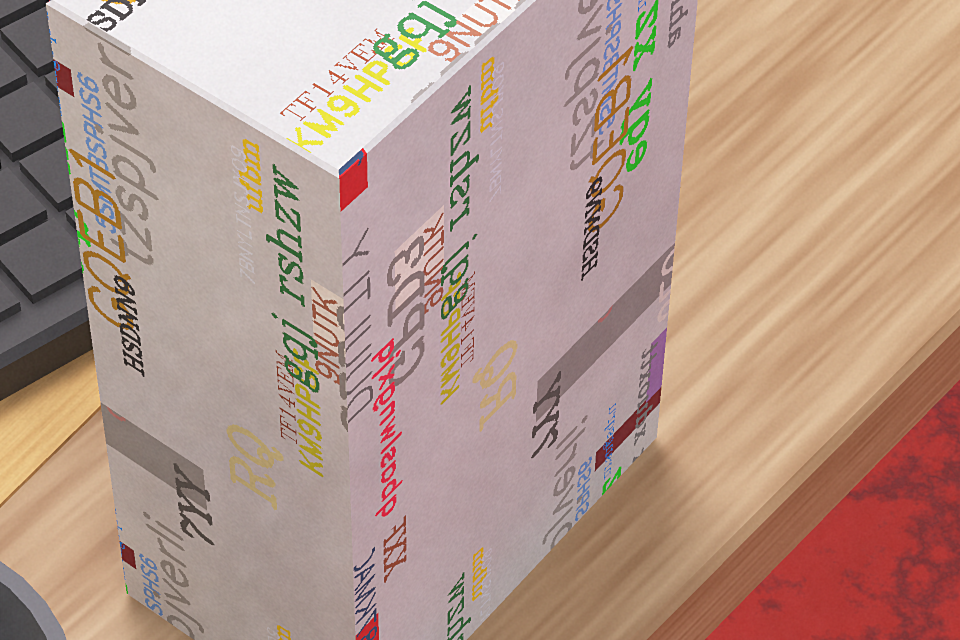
Operator: What's the distance from my viewpoint to the spot at x=111, y=129? Give it in cm.
Robot: 50.3
Operator: The spot at x=94, y=418 or the spot at x=359, y=547: which one is nearer the camera?
Robot: spot at x=359, y=547
Operator: depth from camera for the spot at x=603, y=252
Give it in cm.
Robot: 57.0
Operator: What's the range from the camera to the spot at x=155, y=421? Give it in cm.
Robot: 56.1
